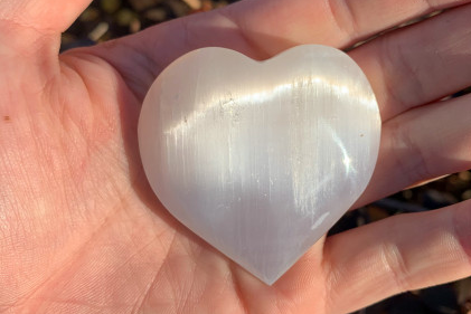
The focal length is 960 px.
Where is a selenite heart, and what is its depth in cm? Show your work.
Position in the image: (260, 148)
Opposite edges: (143, 161), (378, 136)
Span in pixels = √((378 − 143)² + (161 − 136)²) = 236 px
True span ≈ 6.1 cm
Distance from the camera = focal length × true span ÷ span in pixels = 960 × 6.1 ÷ 236 = 24.8 cm
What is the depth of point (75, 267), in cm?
24.7
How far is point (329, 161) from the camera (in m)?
0.248
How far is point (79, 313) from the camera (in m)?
0.245
